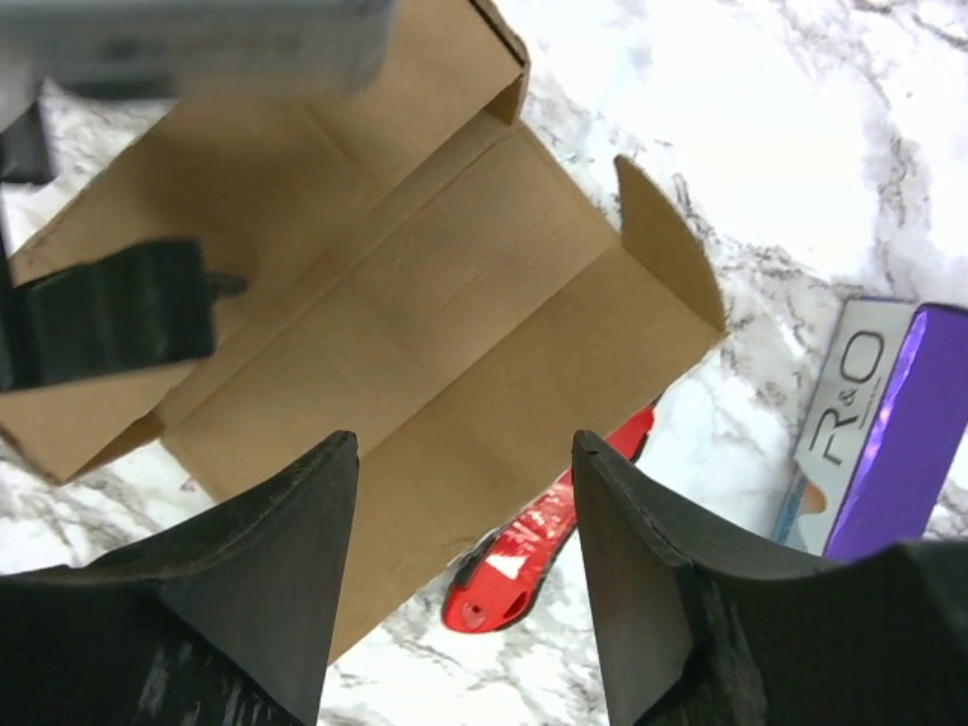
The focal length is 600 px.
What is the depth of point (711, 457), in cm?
29.7
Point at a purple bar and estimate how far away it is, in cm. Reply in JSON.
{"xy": [912, 445], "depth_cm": 24.6}
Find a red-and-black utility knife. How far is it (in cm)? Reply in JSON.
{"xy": [499, 578], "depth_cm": 28.0}
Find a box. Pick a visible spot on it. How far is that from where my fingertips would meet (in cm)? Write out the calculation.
Where the fingertips would meet: pixel (463, 444), depth ≈ 14.9 cm
Box: pixel (442, 303), depth ≈ 28.2 cm
Forward = object depth − fingertip depth = 28.2 − 14.9 = 13.3 cm
Right of the fingertips ≈ -1.6 cm
Down from the fingertips ≈ -4.9 cm
Distance = √(forward² + right² + down²) = √(13.3² + (-1.6)² + (-4.9)²) = 14.3 cm
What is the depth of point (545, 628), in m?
0.310
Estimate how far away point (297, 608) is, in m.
0.100
